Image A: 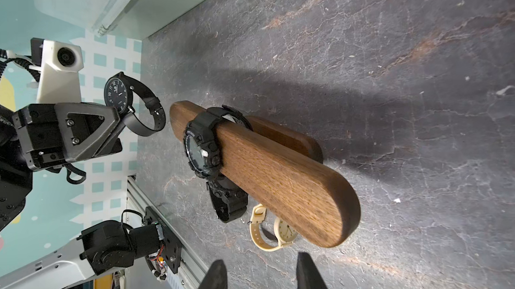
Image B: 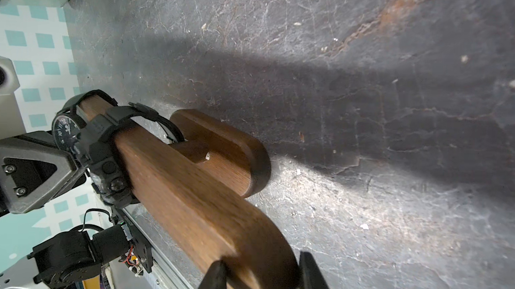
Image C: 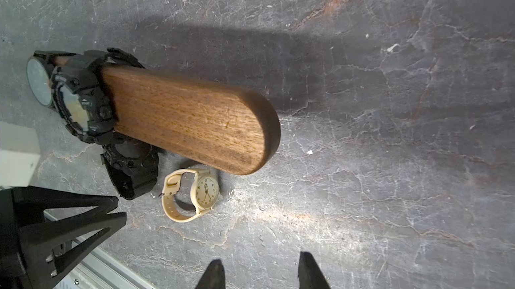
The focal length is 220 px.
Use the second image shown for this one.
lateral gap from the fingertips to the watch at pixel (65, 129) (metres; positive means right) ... -0.170
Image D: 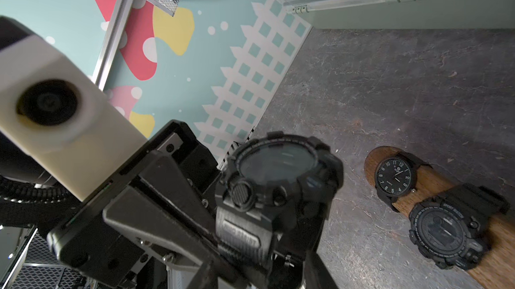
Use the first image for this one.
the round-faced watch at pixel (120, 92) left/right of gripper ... left
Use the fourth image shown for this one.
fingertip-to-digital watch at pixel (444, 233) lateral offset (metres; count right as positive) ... 0.154
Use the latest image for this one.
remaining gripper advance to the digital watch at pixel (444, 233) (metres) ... 0.075
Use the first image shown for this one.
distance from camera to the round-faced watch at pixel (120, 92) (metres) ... 0.253
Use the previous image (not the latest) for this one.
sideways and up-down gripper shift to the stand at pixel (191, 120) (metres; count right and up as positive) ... -0.043, 0.041
